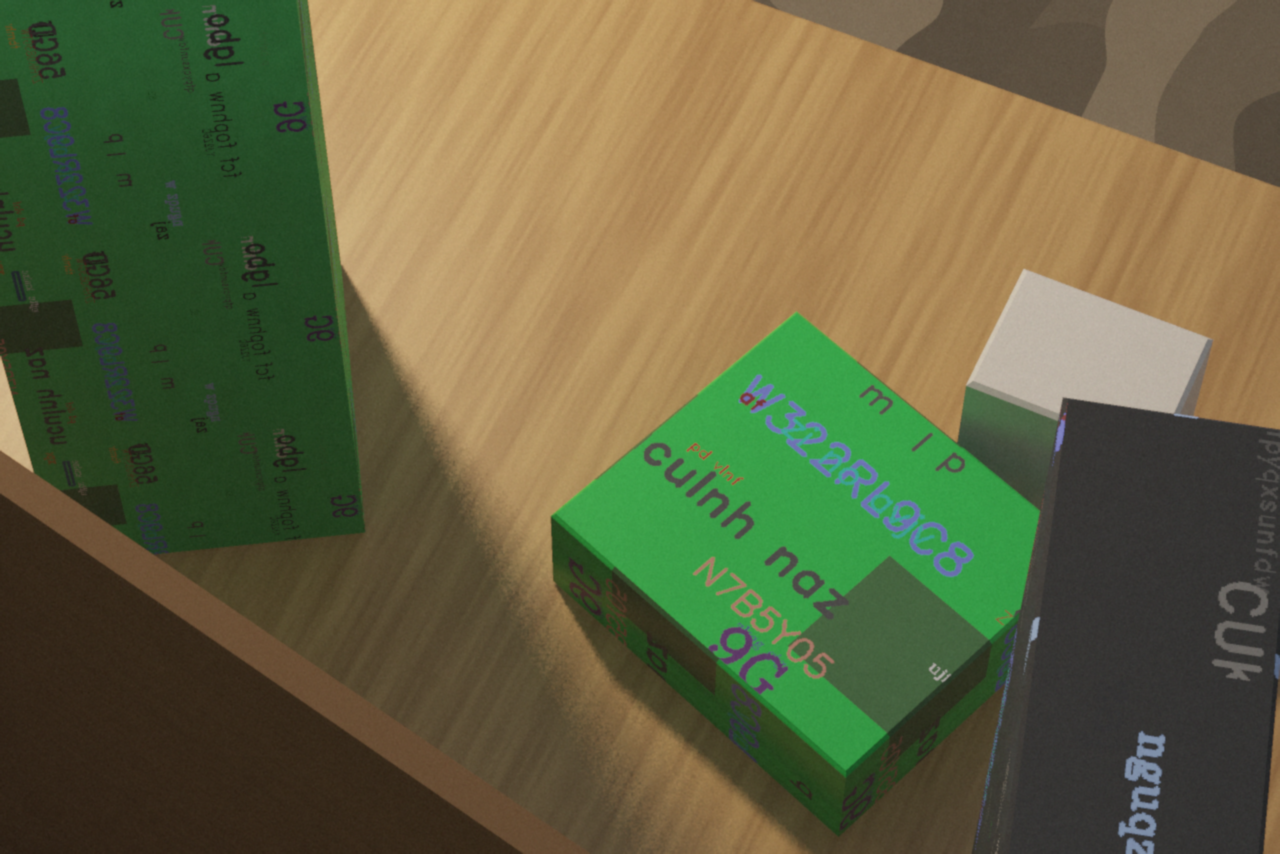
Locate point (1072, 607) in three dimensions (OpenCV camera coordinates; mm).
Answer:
(64, 27, 497)

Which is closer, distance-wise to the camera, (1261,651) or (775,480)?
(1261,651)

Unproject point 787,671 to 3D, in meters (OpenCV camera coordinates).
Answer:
(0.028, 0.047, 0.647)

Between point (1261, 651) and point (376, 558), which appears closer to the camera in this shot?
point (1261, 651)

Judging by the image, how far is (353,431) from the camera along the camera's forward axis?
2.210 ft

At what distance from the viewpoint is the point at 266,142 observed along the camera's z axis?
58.1cm

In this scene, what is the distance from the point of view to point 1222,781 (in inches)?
18.97

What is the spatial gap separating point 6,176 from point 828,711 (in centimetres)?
18.6

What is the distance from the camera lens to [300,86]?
1.866 ft

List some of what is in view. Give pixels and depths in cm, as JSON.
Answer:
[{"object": "box", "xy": [807, 569], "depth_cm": 65.9}]

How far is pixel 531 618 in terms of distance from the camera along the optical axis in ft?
2.246

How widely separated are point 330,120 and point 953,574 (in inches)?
7.41

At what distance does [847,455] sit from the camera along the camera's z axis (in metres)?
0.673

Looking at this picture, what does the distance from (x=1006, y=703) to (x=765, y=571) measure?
0.097 m

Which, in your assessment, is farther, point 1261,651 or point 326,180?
point 326,180

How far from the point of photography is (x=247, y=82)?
566 mm

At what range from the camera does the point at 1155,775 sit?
482mm

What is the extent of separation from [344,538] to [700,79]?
0.464 ft
